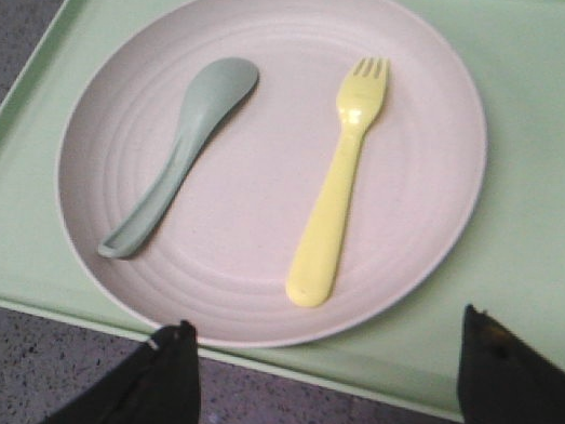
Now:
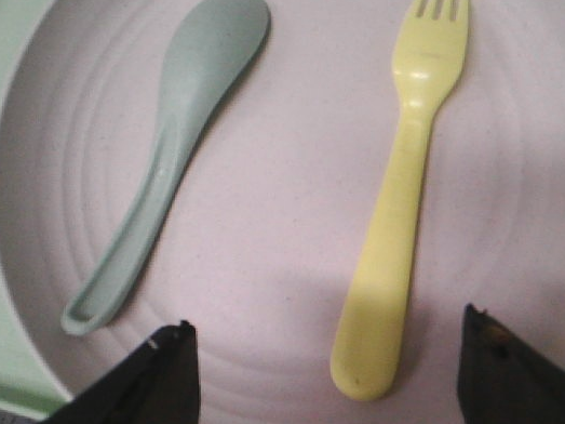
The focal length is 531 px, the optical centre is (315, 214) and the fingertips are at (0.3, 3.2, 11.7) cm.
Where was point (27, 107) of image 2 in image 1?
[87, 118]
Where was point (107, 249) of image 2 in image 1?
[132, 210]
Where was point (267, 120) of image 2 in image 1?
[252, 135]
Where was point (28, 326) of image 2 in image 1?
[77, 246]
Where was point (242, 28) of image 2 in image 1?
[239, 80]
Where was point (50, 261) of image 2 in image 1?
[91, 215]
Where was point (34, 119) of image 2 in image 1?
[91, 125]
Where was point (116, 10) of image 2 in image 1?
[154, 64]
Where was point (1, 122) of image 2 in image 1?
[70, 124]
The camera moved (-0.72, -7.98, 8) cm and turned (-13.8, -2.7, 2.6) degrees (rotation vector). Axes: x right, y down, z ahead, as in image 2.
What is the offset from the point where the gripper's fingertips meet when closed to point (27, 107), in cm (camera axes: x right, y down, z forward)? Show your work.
Same point in image 1: (87, 118)
Lens distortion: small
Without the rotation = (87, 118) rotated by (13.8, 2.7, -2.6) degrees = (93, -9)
Disparity in y = -9 - 107 = -116 px
Pixels from centre = -9 - 214 = -223 px
Depth = (focal length * move down - pixels from centre * move ahead) / disparity = (531 * (-7.98) - (-223) * 8) / (-116) = (-4237.38 - (-1784)) / (-116) = -2453.38 / (-116) = 21.1 cm
Right of the camera = (x - centre x) * depth / focal length = (27 - 315) * 21.1 / 531 = -11.4 cm
Down from the camera = (y - centre y) * depth / focal length = (107 - 214) * 21.1 / 531 = -4.3 cm
Offset = (right, down, depth) - fingertips = (-11.4, -4.3, 21.1) - (0.3, 3.2, 11.7) = (-11.7, -7.5, 9.4) cm
If I closed now, would that point be between the fingertips? no
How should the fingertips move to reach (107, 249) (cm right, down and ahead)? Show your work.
Same point in image 1: (132, 210)
Lens distortion: small
Without the rotation = (132, 210) rotated by (13.8, 2.7, -2.6) degrees = (152, 88)
Disparity in y = 88 - 249 = -161 px
Pixels from centre = 88 - 214 = -126 px
Depth = (focal length * move down - pixels from centre * move ahead) / disparity = (531 * (-7.98) - (-126) * 8) / (-161) = (-4237.38 - (-1008)) / (-161) = -3229.38 / (-161) = 20.1 cm
Right of the camera = (x - centre x) * depth / focal length = (107 - 315) * 20.1 / 531 = -7.9 cm
Down from the camera = (y - centre y) * depth / focal length = (249 - 214) * 20.1 / 531 = 1.3 cm
Offset = (right, down, depth) - fingertips = (-7.9, 1.3, 20.1) - (0.3, 3.2, 11.7) = (-8.2, -1.9, 8.4) cm
If I closed now, would that point be between the fingertips? no
